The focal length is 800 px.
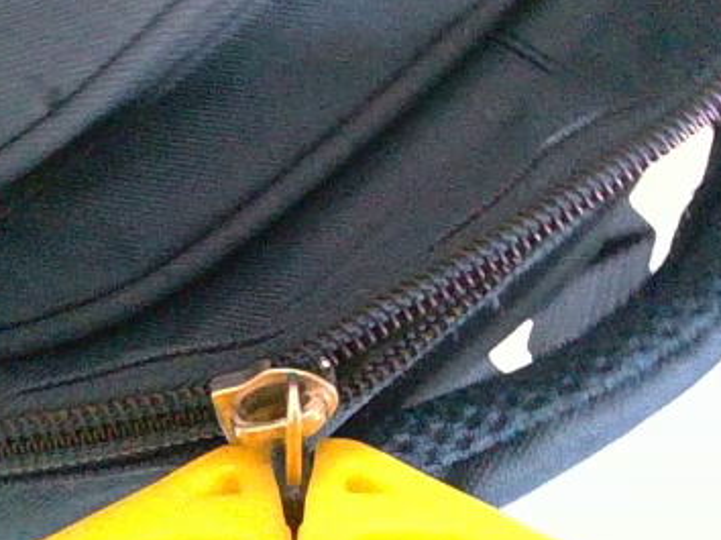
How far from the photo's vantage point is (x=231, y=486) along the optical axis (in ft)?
0.269

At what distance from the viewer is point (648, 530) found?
24.6cm

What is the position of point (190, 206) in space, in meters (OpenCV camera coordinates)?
(-0.032, -0.012, 0.147)

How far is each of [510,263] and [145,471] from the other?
0.056m

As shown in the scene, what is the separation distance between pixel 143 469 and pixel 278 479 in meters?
0.030

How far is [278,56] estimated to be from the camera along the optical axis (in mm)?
148

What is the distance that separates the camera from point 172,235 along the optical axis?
0.484 feet

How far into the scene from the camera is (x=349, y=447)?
3.54 inches

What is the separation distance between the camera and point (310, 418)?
92 millimetres

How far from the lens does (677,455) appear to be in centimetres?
24.8

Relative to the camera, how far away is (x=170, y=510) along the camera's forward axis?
0.075 m

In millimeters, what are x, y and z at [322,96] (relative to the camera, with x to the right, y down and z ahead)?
(-7, -33, 150)

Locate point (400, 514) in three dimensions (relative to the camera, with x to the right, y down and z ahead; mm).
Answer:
(3, 22, 76)

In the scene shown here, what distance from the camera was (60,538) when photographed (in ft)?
0.230
